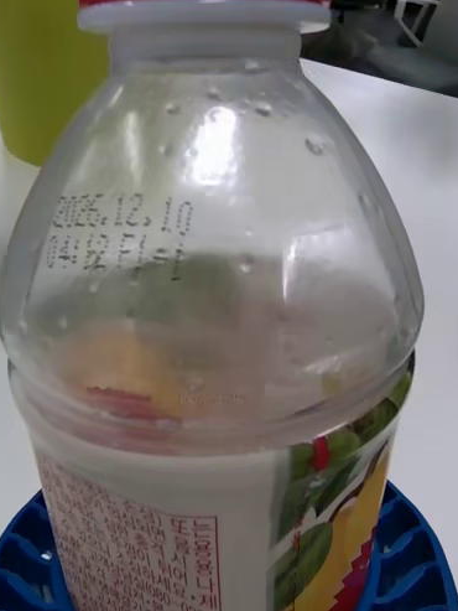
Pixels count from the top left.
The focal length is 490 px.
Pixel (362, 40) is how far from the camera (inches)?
around 121.6 in

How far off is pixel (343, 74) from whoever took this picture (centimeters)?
around 83.2 cm

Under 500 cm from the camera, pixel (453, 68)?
yes

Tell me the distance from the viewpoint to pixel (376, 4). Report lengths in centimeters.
around 288.8 cm

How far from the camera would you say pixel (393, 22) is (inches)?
around 106.1 in

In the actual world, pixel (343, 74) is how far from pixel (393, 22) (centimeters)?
around 230.5 cm

